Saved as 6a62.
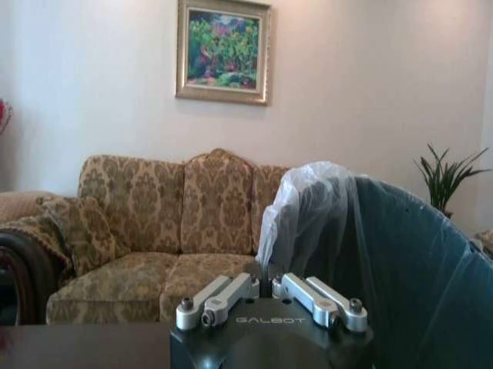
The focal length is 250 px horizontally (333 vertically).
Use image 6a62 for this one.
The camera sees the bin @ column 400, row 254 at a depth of 0.26 m.
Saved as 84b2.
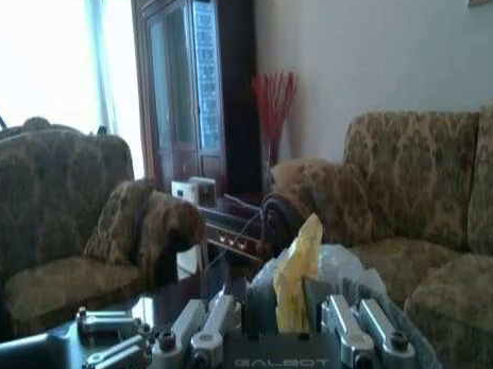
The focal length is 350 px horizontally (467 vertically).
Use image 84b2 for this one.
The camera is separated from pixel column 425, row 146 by 1.76 m.
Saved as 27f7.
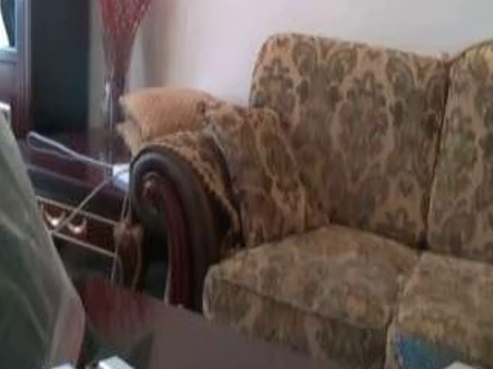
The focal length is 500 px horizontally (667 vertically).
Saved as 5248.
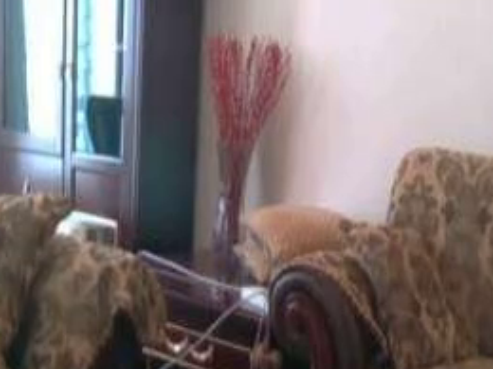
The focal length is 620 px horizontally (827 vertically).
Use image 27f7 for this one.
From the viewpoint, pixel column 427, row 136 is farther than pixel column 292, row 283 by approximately 0.39 m.
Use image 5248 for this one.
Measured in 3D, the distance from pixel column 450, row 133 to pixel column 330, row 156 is 0.53 m.
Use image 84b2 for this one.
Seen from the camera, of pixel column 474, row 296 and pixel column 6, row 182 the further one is pixel column 6, row 182.
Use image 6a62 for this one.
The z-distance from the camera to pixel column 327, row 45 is 2.22 m.
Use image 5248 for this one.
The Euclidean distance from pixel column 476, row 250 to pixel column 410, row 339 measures 0.47 m.
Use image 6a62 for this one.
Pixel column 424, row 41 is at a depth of 2.32 m.
